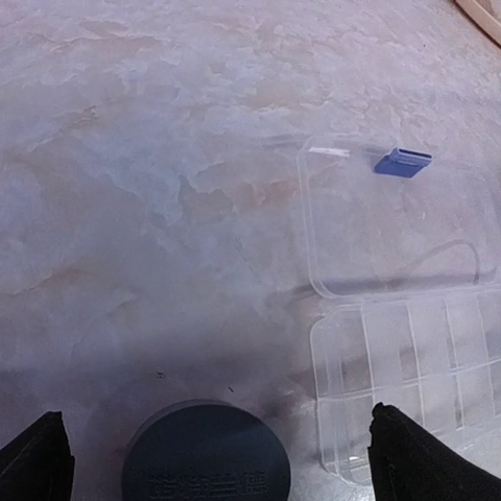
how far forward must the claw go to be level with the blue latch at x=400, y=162 Roughly 10.7 centimeters
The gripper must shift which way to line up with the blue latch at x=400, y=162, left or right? Right
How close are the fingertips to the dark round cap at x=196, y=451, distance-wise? Roughly 0.8 centimeters
